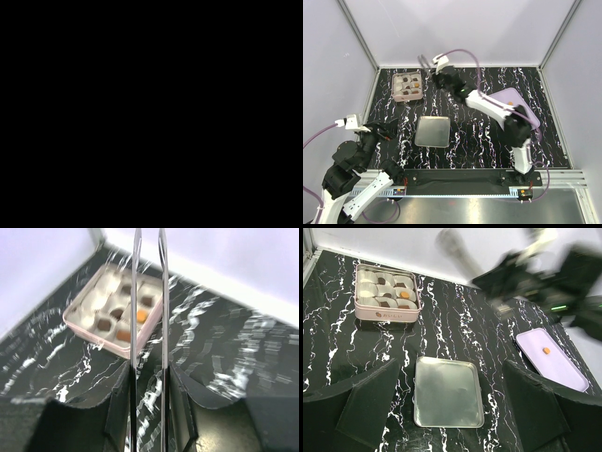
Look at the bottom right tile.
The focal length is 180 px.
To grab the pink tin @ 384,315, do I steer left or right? left
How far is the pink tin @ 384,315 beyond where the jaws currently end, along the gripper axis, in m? 0.316m
